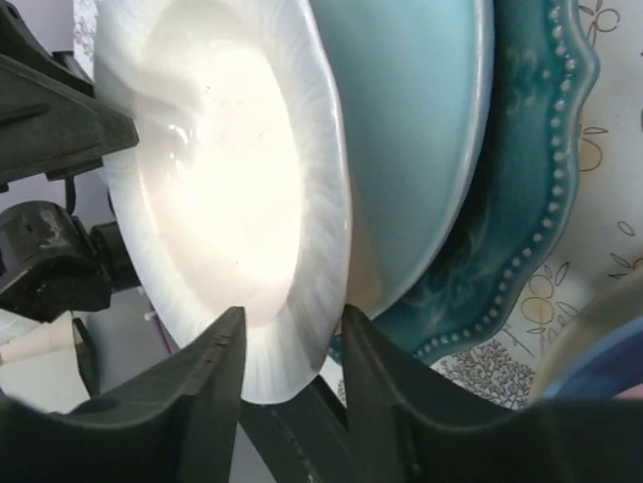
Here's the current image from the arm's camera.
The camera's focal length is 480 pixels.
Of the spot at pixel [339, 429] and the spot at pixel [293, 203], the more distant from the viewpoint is the spot at pixel [339, 429].
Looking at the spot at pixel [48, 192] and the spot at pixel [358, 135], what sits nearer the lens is the spot at pixel [358, 135].
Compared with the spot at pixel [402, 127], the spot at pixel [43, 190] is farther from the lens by 51.8 centimetres.
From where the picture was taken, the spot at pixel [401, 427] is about 6.3 centimetres away.
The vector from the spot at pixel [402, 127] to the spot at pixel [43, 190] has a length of 66.9 centimetres.
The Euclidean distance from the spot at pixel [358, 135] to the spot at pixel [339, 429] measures 21.4 centimetres.
